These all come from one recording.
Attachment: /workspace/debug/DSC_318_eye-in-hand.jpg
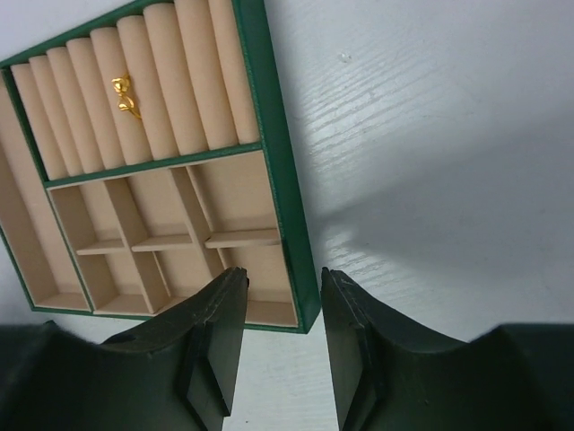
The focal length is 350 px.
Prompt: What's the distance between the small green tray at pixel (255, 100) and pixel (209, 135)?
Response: 3.0 centimetres.

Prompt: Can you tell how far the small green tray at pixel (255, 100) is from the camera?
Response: 13.9 centimetres.

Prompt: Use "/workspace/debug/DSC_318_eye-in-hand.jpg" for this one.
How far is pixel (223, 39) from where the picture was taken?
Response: 14.0 centimetres.

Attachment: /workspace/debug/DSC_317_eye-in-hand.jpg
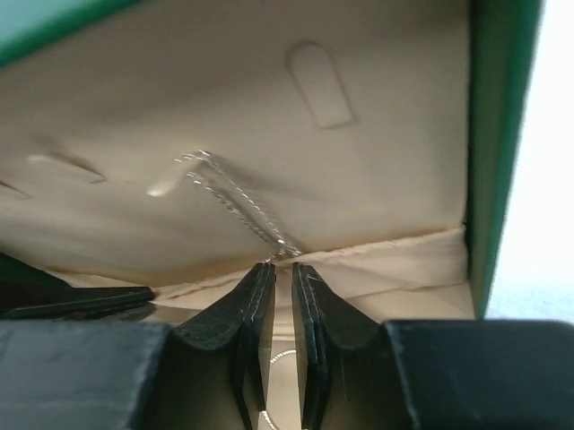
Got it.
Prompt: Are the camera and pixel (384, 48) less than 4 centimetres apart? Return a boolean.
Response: False

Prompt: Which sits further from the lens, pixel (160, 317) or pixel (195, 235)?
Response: Pixel (160, 317).

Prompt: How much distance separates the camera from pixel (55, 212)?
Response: 13.8 centimetres.

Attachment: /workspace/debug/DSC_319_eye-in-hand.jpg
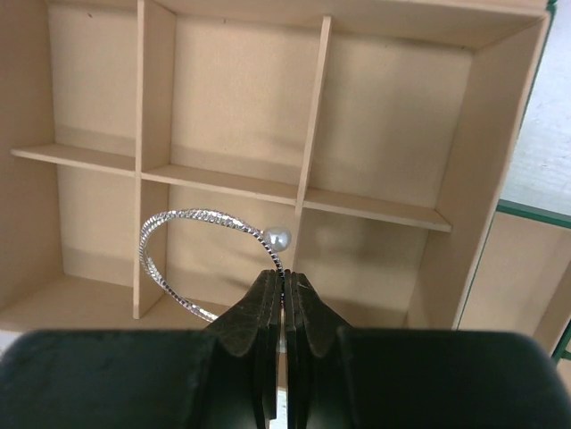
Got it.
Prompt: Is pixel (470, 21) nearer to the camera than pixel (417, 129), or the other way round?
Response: Pixel (470, 21).

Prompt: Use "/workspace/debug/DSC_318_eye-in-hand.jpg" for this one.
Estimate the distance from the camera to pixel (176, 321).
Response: 8.3 centimetres.

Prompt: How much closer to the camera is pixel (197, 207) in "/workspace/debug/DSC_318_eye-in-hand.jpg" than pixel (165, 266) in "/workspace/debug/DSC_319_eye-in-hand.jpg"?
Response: 3.4 centimetres.

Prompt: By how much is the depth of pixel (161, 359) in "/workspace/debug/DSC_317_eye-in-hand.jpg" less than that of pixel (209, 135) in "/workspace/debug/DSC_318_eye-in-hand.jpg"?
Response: 12.5 centimetres.

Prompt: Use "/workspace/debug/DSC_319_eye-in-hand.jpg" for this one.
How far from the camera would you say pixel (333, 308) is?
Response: 21.1 centimetres.

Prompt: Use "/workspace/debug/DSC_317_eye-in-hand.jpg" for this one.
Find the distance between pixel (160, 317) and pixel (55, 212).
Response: 7.8 centimetres.

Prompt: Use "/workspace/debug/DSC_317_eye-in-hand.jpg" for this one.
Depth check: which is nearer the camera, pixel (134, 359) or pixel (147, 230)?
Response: Pixel (134, 359).

